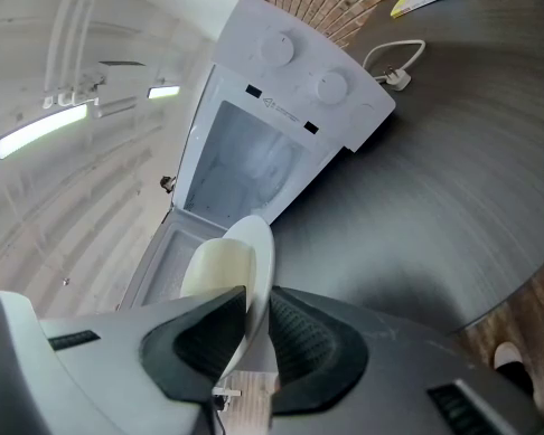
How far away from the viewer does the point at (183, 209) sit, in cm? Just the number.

39.0

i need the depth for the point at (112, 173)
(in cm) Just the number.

317.2

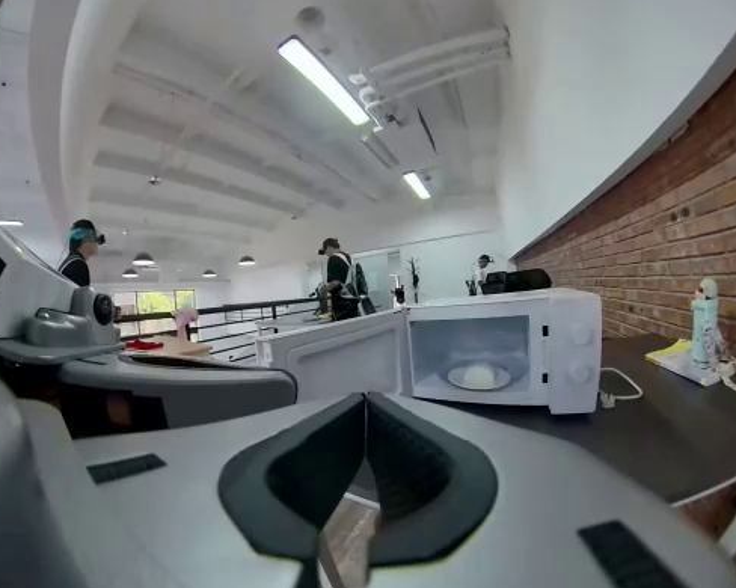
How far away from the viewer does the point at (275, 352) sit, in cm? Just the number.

31.8

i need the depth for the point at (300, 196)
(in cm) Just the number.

503.6

